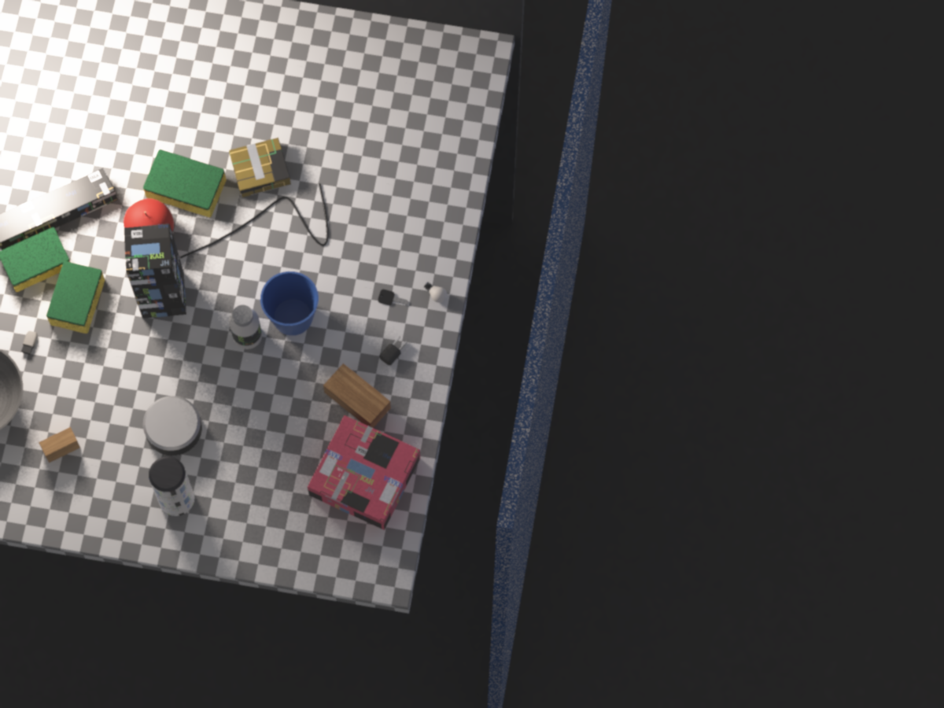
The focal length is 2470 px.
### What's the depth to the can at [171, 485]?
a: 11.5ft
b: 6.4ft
a

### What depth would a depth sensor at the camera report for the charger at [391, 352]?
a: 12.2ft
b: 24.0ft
a

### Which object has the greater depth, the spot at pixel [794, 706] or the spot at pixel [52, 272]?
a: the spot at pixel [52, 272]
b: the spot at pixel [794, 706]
b

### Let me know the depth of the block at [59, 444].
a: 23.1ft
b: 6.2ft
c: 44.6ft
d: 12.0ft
d

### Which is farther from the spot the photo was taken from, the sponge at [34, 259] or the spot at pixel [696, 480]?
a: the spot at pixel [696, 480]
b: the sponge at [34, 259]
a

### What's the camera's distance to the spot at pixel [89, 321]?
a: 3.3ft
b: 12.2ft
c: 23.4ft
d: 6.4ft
b

